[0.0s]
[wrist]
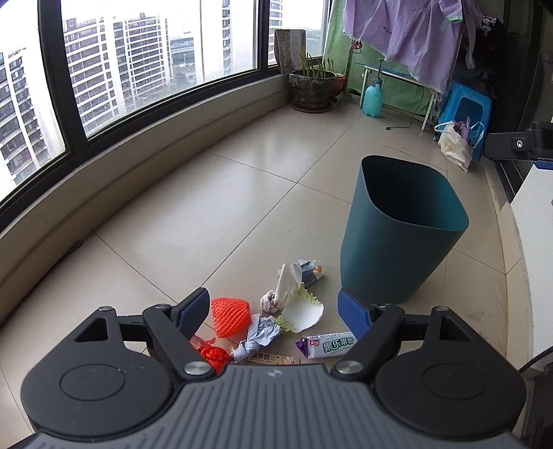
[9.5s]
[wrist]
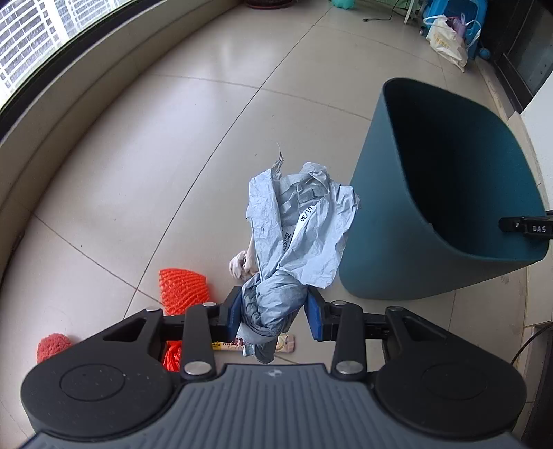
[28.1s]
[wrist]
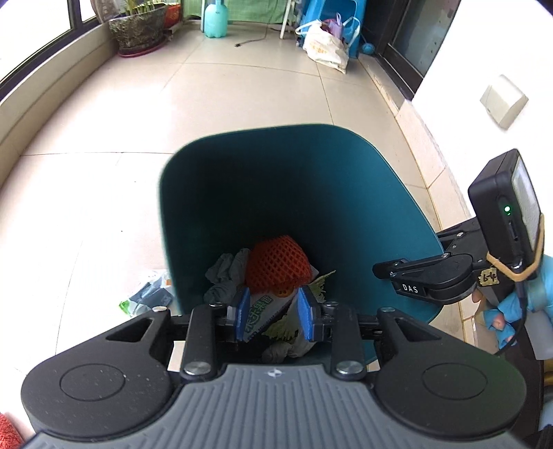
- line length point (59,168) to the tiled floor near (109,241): 32.7 centimeters
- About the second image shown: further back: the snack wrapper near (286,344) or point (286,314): the snack wrapper near (286,344)
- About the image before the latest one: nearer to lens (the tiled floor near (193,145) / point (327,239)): point (327,239)
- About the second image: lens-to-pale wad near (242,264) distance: 39.8 centimeters
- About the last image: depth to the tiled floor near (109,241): 43.2 centimeters
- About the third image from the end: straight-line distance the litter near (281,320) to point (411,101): 164.3 centimeters
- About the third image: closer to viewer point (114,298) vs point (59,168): point (114,298)
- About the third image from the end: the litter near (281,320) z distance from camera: 52.2 centimeters
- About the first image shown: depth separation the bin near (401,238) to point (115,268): 21.8 centimeters
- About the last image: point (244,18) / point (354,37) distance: 67.5 centimeters
